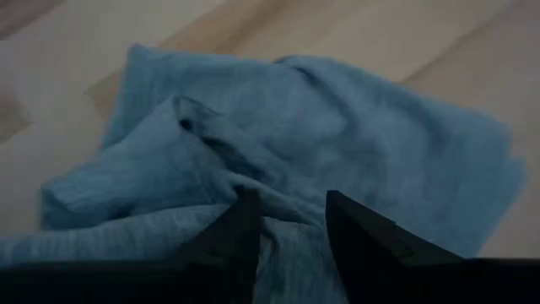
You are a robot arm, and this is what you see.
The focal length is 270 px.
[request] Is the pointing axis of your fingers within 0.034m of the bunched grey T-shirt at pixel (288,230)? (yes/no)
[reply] yes
